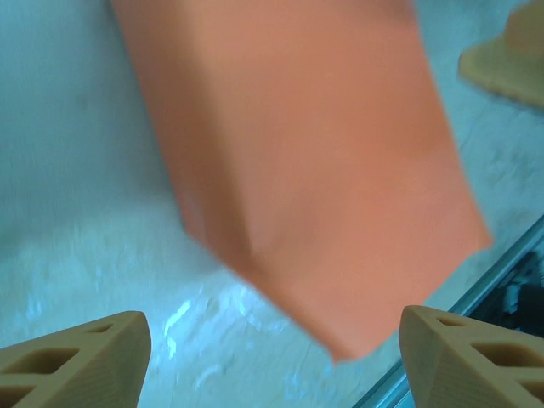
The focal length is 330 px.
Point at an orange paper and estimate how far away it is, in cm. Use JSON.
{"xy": [295, 110], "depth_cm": 13.8}
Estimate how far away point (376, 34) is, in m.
0.168
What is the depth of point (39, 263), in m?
0.149
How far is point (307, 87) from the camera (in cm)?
14.2
